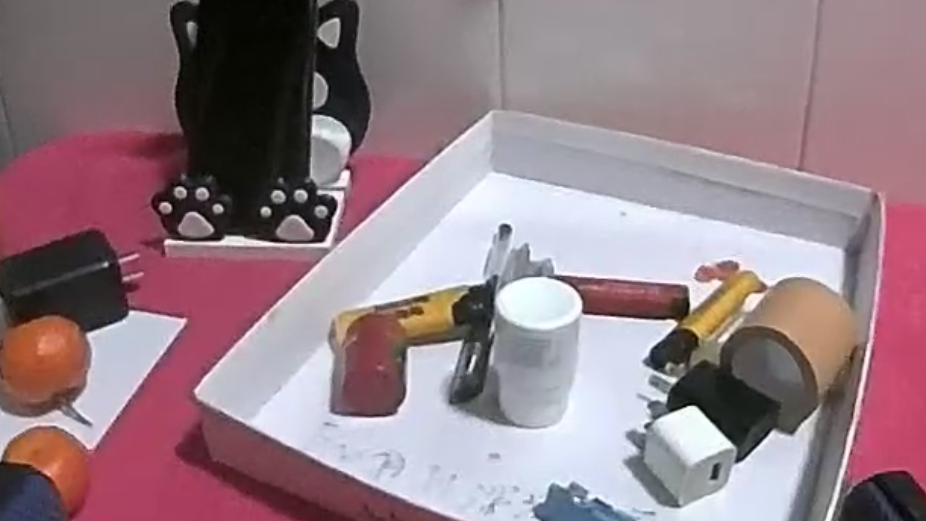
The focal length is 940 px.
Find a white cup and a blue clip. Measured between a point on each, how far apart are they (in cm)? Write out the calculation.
White cup: pixel (535, 353), depth ≈ 37.7 cm
Blue clip: pixel (585, 520), depth ≈ 34.3 cm
Difference across the image ≈ 6.3 cm
Depth difference = 37.7 - 34.3 = 3.4 cm
Total distance = √(difference across the image² + depth difference²) = √(6.3² + 3.4²) = 7.2 cm
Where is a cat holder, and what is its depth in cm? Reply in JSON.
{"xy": [255, 123], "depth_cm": 52.8}
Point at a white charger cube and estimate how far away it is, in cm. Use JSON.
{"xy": [691, 459], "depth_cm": 34.7}
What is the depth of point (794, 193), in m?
0.52
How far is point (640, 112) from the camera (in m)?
0.58
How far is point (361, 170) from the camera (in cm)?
61.1
